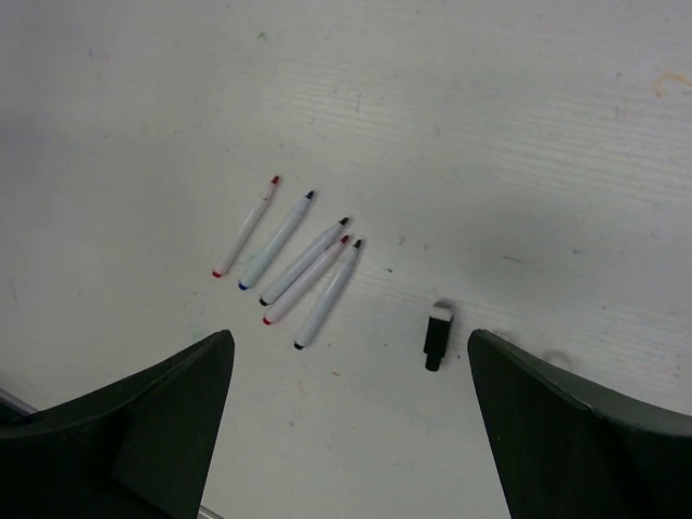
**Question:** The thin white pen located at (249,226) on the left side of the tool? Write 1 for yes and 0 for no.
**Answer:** 1

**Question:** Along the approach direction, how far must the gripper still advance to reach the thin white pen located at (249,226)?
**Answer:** Still 0.124 m.

